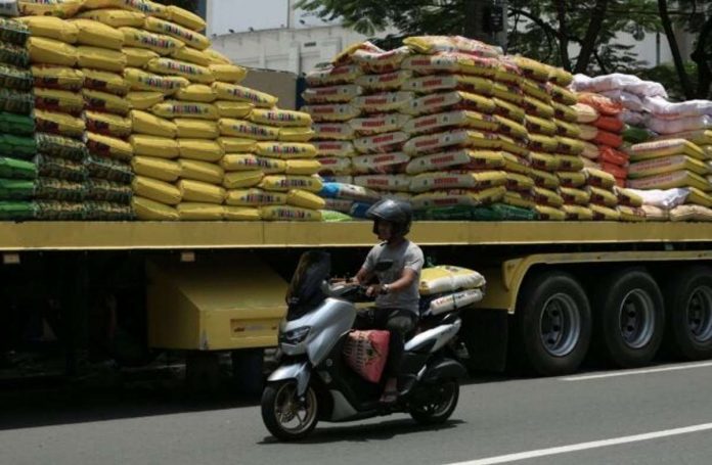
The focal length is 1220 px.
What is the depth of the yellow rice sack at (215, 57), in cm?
1028.9
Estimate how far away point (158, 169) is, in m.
9.555
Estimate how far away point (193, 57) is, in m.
10.039
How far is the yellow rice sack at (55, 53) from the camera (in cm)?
901.6
